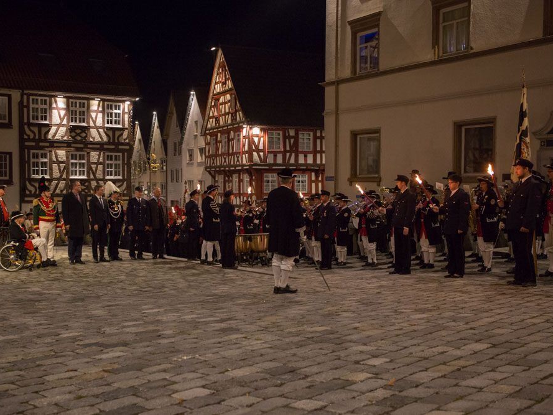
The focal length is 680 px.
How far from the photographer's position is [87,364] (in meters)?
6.55

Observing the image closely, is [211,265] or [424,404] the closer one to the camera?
[424,404]

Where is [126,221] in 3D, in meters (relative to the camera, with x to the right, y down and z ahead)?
(-4.38, 0.42, 19.78)

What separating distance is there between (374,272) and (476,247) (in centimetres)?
360

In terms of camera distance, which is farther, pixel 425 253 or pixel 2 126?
pixel 2 126

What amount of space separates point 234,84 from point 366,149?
25267mm

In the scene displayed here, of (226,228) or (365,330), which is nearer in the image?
(365,330)

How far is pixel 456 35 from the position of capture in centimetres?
2036

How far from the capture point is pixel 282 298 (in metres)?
10.9

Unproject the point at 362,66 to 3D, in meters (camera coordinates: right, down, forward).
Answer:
(3.04, -4.95, 23.91)

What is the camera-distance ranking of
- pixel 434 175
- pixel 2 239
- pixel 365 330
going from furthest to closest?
pixel 434 175 → pixel 2 239 → pixel 365 330

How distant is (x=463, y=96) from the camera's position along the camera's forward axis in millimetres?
19876

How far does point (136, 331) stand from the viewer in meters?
8.17

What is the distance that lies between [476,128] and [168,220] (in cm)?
1012

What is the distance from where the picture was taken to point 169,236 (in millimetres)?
21852

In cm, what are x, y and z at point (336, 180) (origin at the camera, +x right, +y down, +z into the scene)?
(220, -99, 2504)

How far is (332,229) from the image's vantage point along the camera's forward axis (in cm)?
1602

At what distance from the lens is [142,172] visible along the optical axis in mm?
69971

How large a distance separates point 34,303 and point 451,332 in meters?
6.64

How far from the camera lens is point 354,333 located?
781 cm

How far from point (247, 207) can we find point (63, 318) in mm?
12040

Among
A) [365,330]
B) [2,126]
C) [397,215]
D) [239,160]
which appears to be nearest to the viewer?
[365,330]

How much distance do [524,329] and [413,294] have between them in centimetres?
328
